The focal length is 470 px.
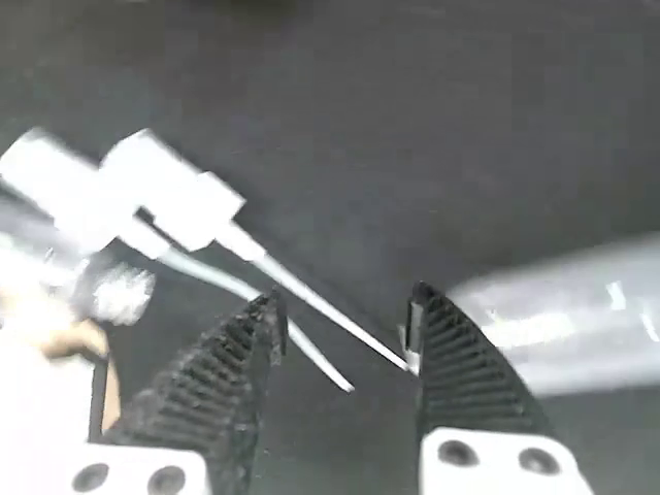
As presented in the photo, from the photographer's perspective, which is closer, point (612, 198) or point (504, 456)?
point (504, 456)

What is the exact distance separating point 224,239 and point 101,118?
0.200 ft

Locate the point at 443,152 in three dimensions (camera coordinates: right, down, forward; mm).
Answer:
(43, -32, 168)

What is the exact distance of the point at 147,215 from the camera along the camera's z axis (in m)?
0.180

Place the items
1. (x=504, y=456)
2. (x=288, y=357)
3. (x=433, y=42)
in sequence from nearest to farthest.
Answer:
1. (x=504, y=456)
2. (x=433, y=42)
3. (x=288, y=357)

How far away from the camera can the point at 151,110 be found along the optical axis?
0.539ft

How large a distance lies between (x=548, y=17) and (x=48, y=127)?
0.569 feet

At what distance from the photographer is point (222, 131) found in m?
0.167

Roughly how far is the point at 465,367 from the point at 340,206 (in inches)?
3.60

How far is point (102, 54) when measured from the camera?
0.157 m

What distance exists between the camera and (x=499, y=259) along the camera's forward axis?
185mm

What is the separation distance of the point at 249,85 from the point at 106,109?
0.167ft

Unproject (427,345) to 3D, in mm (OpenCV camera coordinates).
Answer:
(24, 24, 108)

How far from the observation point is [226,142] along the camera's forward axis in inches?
6.63

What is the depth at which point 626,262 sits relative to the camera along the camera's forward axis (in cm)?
18.5

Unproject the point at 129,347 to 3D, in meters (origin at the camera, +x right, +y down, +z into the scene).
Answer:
(-0.086, 0.046, 0.207)

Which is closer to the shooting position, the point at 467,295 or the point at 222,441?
the point at 222,441

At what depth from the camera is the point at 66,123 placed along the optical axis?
0.547 ft

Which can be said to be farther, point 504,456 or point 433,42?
point 433,42

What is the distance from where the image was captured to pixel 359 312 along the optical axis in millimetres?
198

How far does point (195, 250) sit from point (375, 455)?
0.137 m

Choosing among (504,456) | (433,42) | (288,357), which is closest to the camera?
(504,456)

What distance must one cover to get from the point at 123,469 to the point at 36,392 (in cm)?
18.0
